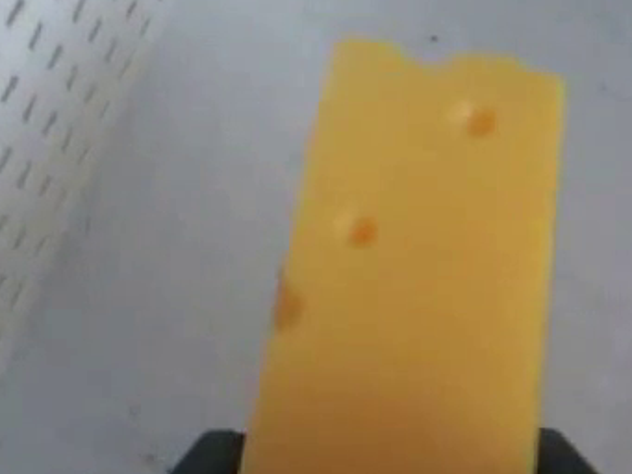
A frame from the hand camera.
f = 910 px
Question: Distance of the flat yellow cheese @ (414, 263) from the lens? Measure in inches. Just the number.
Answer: 4.2

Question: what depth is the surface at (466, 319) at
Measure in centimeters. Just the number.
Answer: 10.4

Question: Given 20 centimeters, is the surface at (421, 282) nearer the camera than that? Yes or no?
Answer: Yes

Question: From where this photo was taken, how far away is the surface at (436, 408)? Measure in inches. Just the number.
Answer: 3.9

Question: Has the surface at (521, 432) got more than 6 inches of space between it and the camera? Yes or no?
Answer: No

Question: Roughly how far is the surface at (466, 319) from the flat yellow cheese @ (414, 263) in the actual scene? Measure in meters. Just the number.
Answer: 0.009

